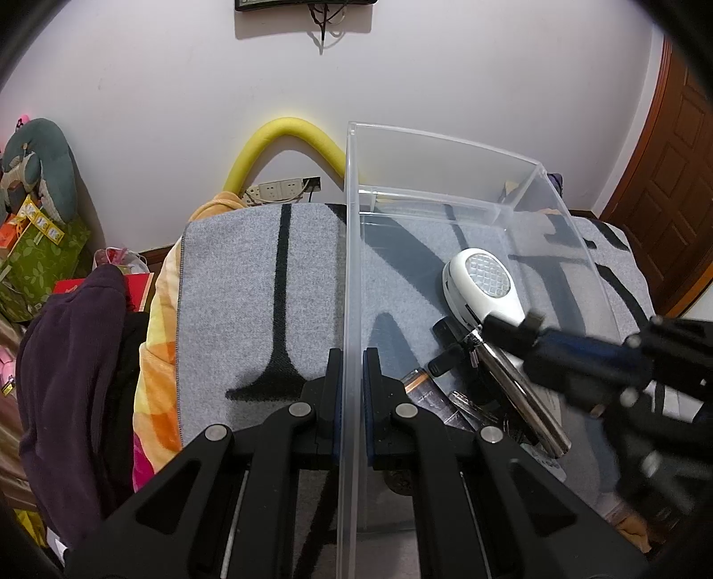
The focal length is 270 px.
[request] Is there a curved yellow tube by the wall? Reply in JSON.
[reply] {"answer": "yes"}
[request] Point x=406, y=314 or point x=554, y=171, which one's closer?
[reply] point x=406, y=314
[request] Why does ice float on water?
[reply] Ice floats because it is less dense than liquid water.
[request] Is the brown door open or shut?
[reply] Shut
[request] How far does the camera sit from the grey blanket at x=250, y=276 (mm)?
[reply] approx. 174 mm
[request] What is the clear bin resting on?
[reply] It is resting on a grey blanket with black markings.
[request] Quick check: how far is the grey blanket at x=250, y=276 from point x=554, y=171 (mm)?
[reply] approx. 1683 mm
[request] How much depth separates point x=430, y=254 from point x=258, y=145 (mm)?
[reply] approx. 587 mm
